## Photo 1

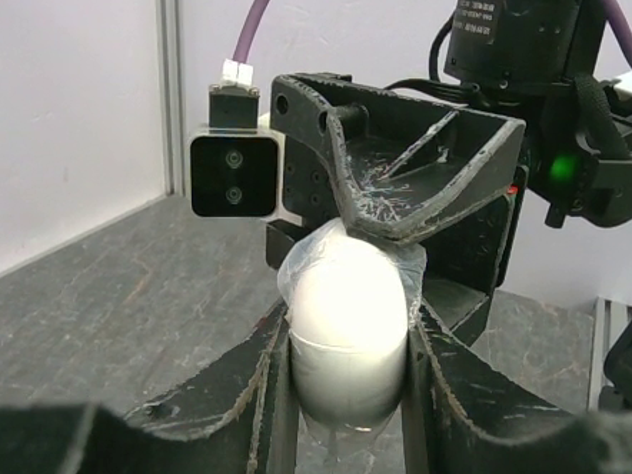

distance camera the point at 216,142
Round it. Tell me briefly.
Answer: Roughly 26 cm from the viewpoint.
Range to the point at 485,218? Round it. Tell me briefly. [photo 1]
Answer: The camera is 20 cm from the point at 485,218.
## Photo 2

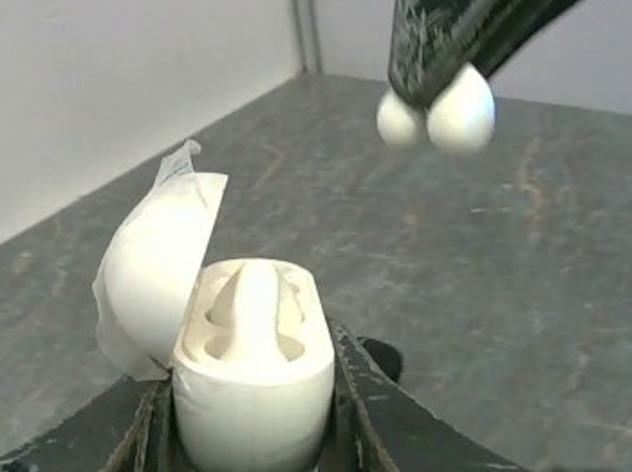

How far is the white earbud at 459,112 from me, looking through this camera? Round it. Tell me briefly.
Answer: About 17 cm.
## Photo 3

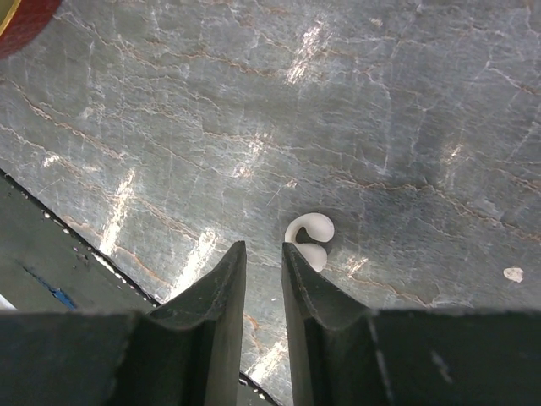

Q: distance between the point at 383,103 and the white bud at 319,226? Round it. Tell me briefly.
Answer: They're about 6 cm apart.
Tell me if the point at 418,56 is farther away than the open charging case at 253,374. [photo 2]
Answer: yes
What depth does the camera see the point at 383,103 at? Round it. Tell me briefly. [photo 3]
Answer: I'd say 13 cm.
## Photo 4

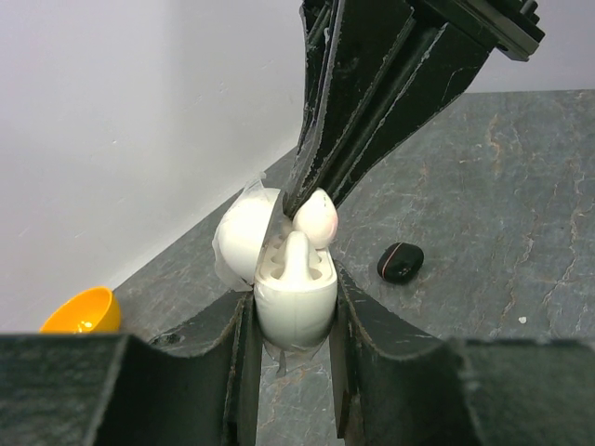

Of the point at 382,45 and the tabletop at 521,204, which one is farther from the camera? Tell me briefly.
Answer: It would be the tabletop at 521,204.
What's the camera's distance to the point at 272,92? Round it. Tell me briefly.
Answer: It's about 79 cm away.
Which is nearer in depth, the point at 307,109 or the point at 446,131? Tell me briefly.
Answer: The point at 307,109, by the look of it.
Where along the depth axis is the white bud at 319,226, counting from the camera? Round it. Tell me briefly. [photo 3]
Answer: 15 cm, roughly.
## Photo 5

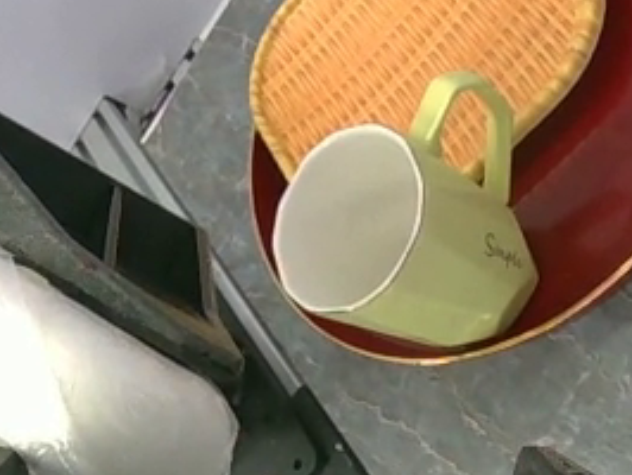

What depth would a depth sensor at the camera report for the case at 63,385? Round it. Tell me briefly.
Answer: 14 cm from the camera.
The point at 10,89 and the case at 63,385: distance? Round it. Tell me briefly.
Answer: It comes to 65 cm.
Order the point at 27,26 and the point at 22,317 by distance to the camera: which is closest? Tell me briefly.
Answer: Going with the point at 22,317.
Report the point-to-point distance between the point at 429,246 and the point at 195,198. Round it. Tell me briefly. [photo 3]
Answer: Best guess: 12 cm.
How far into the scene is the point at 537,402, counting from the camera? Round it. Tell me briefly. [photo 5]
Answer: It's about 44 cm away.
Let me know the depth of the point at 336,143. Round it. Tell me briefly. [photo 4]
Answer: 12 cm, roughly.
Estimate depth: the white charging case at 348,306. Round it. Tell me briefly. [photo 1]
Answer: About 11 cm from the camera.
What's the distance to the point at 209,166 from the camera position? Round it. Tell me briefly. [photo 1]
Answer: Roughly 26 cm.
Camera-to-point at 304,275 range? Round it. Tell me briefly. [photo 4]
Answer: I'd estimate 10 cm.
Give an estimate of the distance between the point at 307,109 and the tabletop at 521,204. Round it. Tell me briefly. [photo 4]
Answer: That's roughly 39 cm.
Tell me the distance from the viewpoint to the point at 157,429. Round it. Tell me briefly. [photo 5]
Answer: Looks like 14 cm.
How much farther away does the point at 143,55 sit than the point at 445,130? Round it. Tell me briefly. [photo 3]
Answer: Just about 4 cm.
